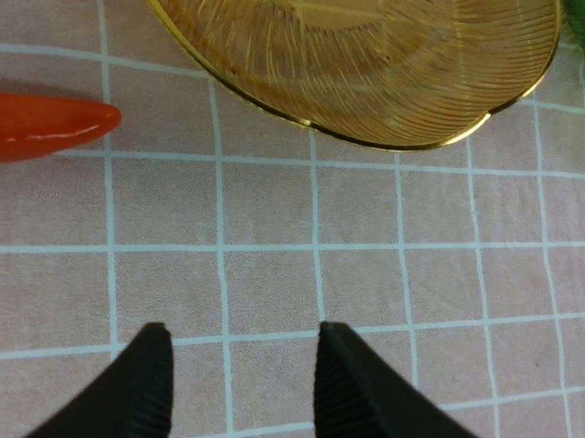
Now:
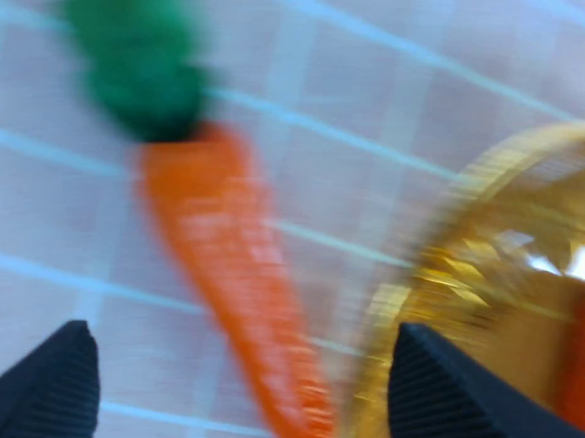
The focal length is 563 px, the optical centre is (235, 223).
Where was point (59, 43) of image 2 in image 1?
out of view
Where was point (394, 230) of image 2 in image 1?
out of view
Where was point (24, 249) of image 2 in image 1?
out of view
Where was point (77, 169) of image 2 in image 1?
out of view
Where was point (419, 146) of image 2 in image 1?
out of view
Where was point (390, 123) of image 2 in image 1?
out of view
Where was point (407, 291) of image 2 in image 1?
out of view
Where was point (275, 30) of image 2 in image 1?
out of view
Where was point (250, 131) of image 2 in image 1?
out of view
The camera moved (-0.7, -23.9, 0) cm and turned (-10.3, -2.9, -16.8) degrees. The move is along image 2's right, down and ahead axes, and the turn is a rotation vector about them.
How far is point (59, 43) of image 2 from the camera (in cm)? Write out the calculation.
Match in image 1: out of view, so can't triangulate
Depth ≈ 18.6 cm
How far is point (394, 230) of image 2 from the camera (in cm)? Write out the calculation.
Match in image 1: out of view, so can't triangulate
Depth ≈ 23.5 cm
